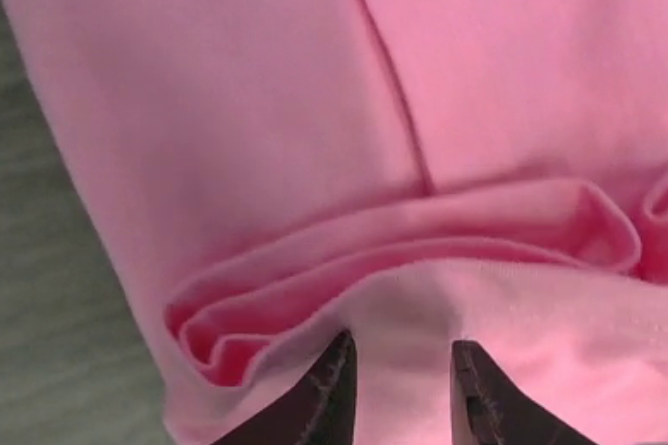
- How far in the gripper's pointing direction does the pink cloth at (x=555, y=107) lie beyond the fingertips? No need to be exact.
- approx. 5 centimeters
- Give the horizontal offset in the image from the fingertips to the pink cloth. No need to be exact.
- 3 centimeters to the right
